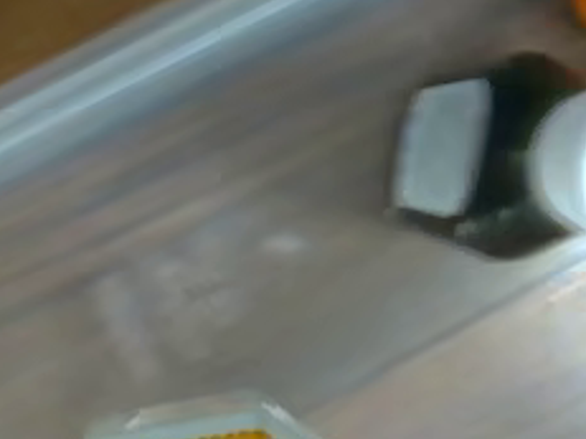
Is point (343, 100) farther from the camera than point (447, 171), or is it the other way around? point (343, 100)
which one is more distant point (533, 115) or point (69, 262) point (69, 262)
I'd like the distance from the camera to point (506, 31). 273mm
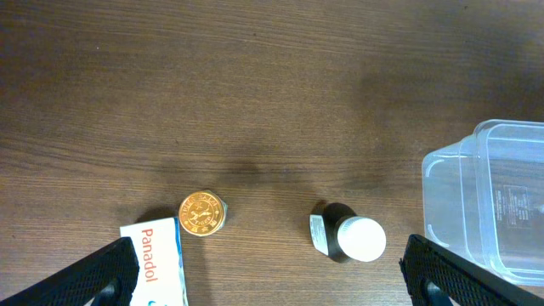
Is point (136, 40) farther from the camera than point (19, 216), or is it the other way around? point (136, 40)
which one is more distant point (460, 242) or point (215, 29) point (215, 29)
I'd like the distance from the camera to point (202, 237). 289mm
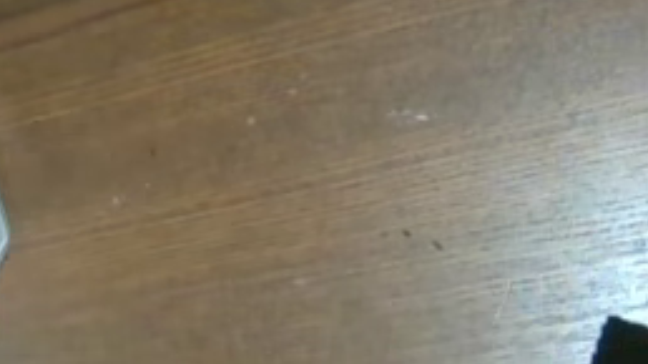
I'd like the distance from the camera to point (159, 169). 280mm
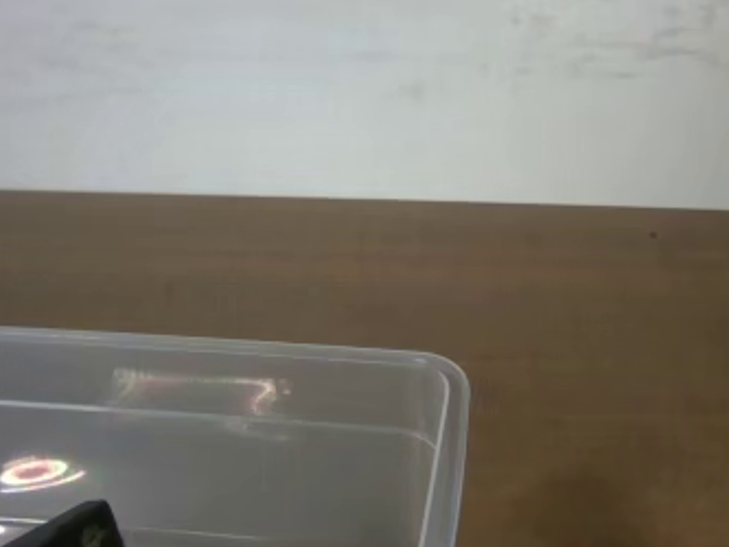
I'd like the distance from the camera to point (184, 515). 310mm
